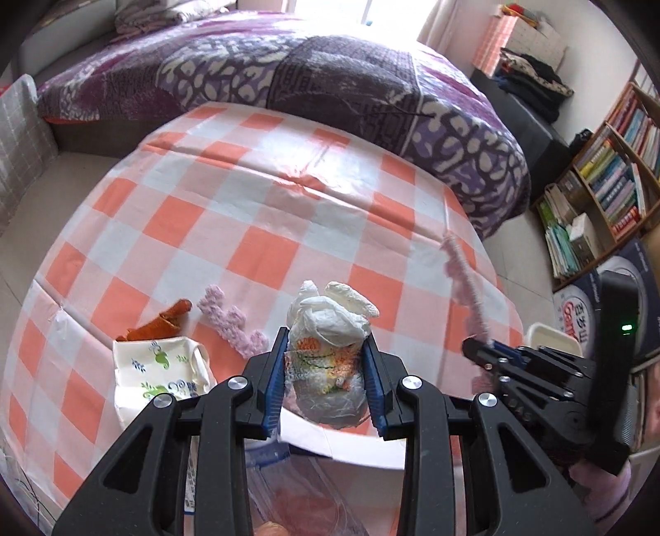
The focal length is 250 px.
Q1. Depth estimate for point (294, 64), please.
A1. 13.1 inches

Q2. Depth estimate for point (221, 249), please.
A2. 9.2 inches

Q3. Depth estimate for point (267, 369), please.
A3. 3.4 inches

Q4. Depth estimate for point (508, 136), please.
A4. 15.3 inches

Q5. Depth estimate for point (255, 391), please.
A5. 2.9 inches

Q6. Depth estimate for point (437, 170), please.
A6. 15.7 inches

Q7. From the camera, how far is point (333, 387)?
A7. 3.6 inches

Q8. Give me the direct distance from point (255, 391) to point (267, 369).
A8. 0.5 inches

